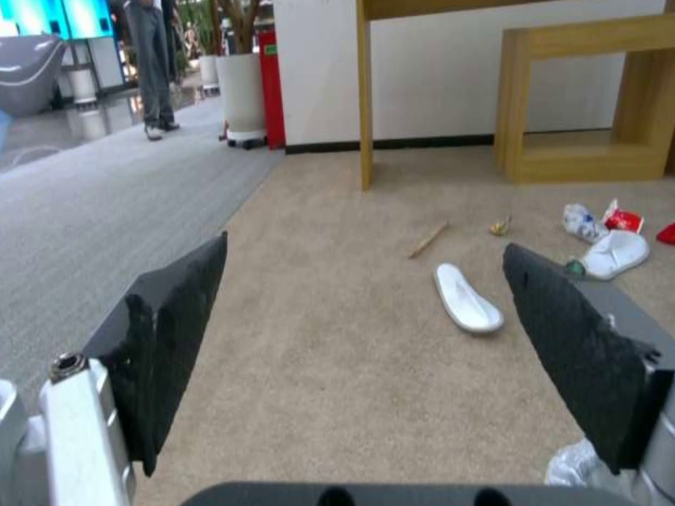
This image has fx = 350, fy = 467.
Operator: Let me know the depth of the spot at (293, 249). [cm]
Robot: ~122.1 cm
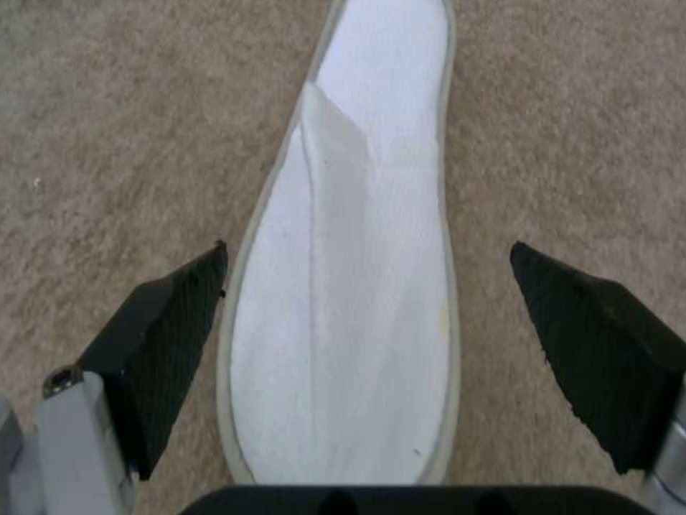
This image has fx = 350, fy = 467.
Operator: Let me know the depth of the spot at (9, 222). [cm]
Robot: ~15.9 cm
